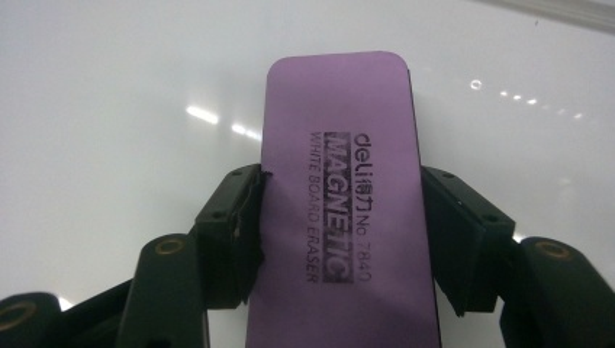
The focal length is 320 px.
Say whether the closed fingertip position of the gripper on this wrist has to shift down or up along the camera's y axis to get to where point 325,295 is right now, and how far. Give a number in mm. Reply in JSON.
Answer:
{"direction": "down", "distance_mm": 23}

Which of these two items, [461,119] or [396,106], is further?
[461,119]

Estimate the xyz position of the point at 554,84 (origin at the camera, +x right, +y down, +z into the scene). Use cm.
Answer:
(11.4, -4.1, 14.3)

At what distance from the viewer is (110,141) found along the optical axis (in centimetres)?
14.1

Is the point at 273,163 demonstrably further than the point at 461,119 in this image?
No

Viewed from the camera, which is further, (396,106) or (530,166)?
(530,166)

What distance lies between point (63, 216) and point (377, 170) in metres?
0.129

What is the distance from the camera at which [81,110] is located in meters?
0.147

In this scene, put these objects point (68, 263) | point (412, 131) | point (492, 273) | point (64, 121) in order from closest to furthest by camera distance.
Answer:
point (492, 273)
point (412, 131)
point (68, 263)
point (64, 121)

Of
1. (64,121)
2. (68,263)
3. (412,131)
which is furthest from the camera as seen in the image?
(64,121)

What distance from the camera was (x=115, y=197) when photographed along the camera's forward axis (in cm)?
13.1

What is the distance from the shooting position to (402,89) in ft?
0.308

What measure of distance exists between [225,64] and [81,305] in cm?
12.3

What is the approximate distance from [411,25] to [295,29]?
5.8 cm

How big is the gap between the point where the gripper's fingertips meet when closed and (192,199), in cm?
5.9

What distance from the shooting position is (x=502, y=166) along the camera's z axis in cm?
13.1

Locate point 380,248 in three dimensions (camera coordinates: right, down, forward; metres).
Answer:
(0.018, 0.019, 0.079)

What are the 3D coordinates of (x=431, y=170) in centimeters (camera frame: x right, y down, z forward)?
(3.5, -0.1, 8.8)

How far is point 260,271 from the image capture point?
0.081 meters

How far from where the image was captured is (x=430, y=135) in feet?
0.448

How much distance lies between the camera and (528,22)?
0.156m

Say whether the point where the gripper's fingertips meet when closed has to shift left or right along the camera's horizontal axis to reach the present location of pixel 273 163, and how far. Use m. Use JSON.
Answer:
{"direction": "left", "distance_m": 0.018}

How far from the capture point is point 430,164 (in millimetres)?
132

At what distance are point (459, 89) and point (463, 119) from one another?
1.6cm

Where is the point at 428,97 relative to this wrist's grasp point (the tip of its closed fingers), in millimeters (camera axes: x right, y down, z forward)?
(46, -41, 31)

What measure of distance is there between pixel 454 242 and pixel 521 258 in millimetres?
13

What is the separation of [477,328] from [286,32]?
0.150 m
